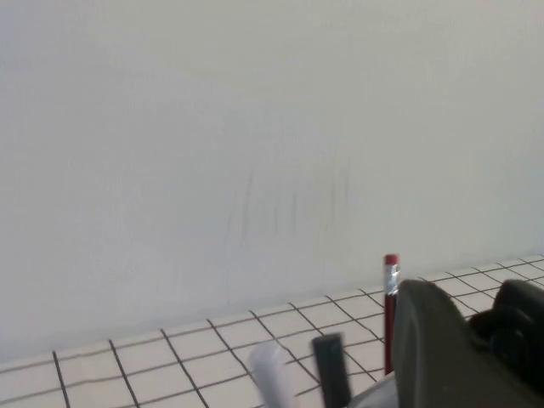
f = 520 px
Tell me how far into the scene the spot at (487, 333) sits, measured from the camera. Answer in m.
About 0.116 m
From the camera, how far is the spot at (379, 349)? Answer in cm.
About 52.2 cm
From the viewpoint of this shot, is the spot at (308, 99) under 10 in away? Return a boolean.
False
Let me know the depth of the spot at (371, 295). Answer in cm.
About 63.5 cm
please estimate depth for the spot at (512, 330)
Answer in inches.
About 4.2 in
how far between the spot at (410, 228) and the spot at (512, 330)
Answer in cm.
About 55.6 cm
